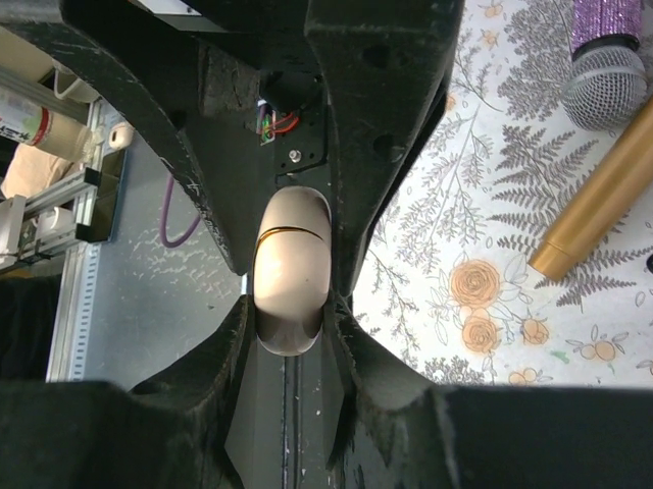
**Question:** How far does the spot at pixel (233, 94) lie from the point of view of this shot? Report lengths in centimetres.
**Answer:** about 14.3 cm

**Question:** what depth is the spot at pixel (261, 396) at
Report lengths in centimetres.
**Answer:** about 45.6 cm

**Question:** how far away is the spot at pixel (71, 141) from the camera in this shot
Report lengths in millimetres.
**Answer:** about 796 mm

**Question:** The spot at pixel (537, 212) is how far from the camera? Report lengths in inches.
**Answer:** about 14.1 in

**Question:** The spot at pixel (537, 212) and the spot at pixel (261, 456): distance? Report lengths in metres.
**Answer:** about 0.342 m

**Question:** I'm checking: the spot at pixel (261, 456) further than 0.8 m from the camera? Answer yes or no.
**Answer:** no

